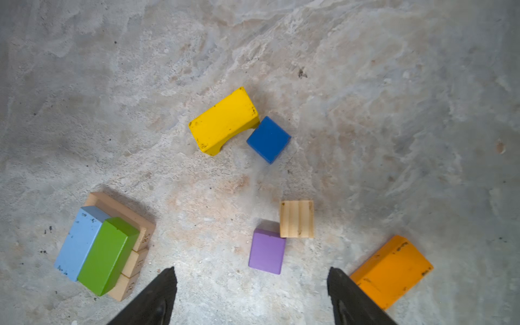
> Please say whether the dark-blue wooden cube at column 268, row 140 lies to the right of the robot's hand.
yep
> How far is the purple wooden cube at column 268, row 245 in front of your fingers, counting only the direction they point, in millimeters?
approximately 57 millimeters
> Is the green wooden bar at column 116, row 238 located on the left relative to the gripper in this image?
yep
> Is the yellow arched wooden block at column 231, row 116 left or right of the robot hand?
left
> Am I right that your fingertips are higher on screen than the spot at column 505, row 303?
yep
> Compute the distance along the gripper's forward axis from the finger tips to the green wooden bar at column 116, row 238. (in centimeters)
approximately 6.5 centimeters
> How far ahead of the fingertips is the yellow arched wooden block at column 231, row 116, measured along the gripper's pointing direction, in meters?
approximately 0.101 meters
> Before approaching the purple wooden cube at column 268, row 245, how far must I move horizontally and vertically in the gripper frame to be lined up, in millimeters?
right by 17 millimeters and down by 37 millimeters
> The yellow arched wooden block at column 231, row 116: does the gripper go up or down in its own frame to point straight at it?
up
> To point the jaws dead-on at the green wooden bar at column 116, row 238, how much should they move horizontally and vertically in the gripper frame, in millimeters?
left by 121 millimeters and down by 35 millimeters
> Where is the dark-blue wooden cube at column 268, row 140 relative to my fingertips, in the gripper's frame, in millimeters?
right by 18 millimeters, up by 40 millimeters and forward by 99 millimeters
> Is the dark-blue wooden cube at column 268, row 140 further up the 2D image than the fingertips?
yep
